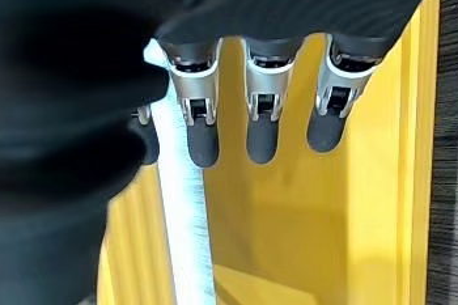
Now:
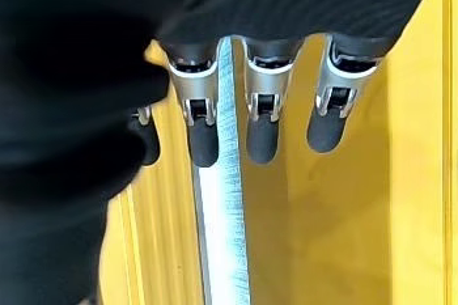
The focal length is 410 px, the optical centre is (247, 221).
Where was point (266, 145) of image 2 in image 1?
on the gripper
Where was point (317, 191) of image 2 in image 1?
hidden
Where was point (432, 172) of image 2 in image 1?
[388, 101]
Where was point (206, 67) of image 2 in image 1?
on the gripper
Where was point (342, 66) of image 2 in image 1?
on the gripper
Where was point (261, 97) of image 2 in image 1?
on the gripper
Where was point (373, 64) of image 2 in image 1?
on the gripper
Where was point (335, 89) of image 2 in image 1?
on the gripper
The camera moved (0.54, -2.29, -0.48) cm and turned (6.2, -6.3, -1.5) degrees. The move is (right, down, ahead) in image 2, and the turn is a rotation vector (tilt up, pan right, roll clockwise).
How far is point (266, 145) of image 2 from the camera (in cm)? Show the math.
Match in image 1: it moves with the camera, so can't triangulate
Depth ≈ 18.0 cm
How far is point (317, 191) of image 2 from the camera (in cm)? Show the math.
Match in image 1: hidden, so can't triangulate
Depth ≈ 60.1 cm
